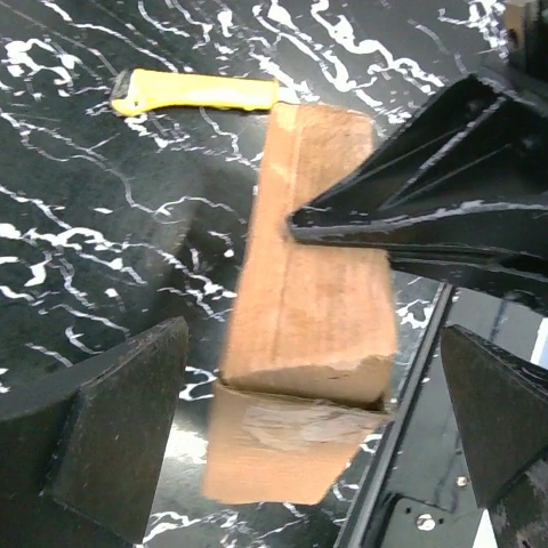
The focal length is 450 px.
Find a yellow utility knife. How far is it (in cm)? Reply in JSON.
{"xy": [142, 90], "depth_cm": 31.9}
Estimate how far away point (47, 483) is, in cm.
7.4
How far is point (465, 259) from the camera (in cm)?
12.8
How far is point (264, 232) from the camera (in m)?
0.161
